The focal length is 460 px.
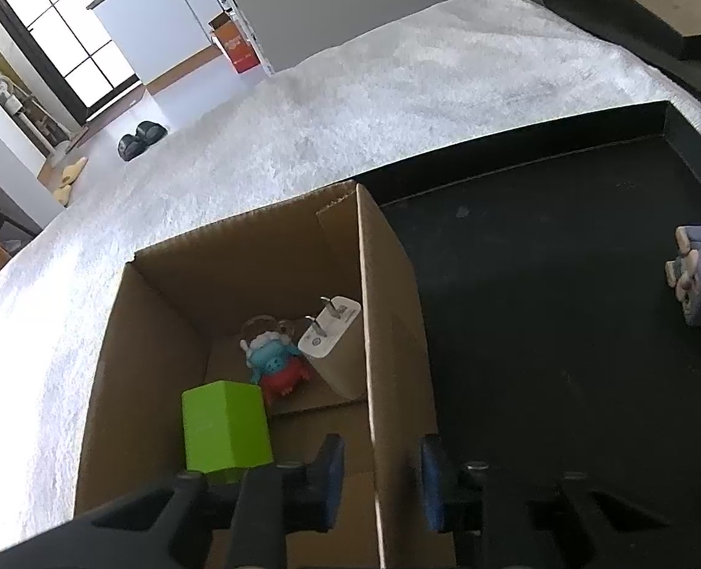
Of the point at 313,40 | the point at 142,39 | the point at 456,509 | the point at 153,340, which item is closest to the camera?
the point at 456,509

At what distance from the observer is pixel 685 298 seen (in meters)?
0.20

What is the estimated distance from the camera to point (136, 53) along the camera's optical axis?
2.13 meters

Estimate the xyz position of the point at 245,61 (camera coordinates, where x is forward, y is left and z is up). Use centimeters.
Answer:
(185.8, 47.8, 100.9)

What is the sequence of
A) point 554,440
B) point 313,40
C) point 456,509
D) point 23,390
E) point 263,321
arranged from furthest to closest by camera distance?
point 313,40
point 23,390
point 263,321
point 554,440
point 456,509

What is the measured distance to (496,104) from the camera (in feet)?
1.26

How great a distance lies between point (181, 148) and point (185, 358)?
1.349 ft

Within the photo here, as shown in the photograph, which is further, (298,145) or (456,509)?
(298,145)

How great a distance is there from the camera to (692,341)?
0.20 meters

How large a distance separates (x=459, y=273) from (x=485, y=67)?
0.27 m

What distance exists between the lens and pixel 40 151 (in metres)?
2.39

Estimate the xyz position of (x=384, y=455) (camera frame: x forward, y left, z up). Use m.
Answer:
(0.131, -0.010, -0.051)

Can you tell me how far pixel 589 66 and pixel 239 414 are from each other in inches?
16.74

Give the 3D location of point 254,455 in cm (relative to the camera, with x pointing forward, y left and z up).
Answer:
(21.3, 4.8, -8.3)

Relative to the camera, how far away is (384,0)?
4.306 ft

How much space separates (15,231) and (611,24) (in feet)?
6.09

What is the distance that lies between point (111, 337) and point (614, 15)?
623 mm

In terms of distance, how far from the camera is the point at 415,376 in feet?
0.64

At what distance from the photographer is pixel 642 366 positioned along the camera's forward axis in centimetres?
20.3

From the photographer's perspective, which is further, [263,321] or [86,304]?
[86,304]

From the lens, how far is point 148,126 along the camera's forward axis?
1793 mm

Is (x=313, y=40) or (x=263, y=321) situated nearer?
(x=263, y=321)

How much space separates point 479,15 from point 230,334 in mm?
495
